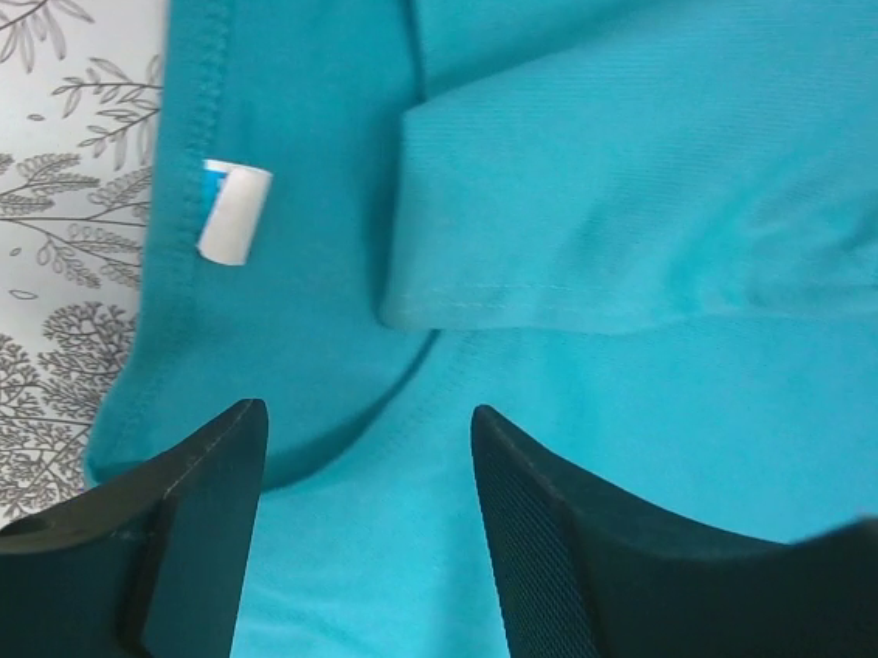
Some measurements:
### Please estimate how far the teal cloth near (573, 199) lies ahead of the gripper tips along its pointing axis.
1.4 in

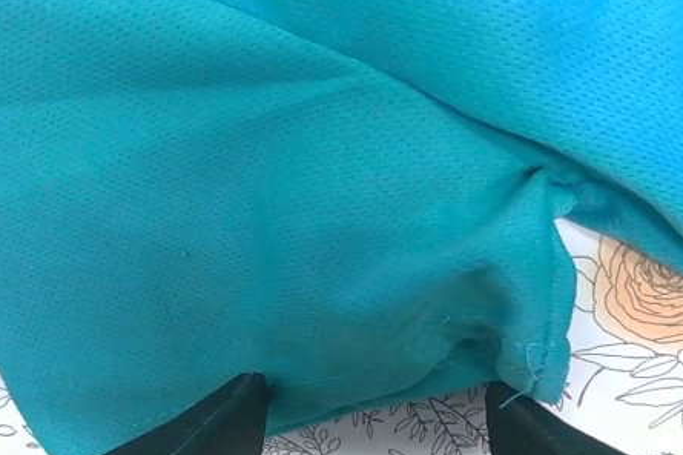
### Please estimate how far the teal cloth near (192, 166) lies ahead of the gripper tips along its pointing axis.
0.9 in

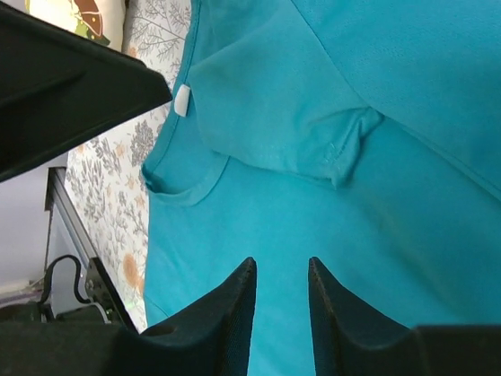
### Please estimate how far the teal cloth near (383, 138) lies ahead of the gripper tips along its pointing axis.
2.7 in

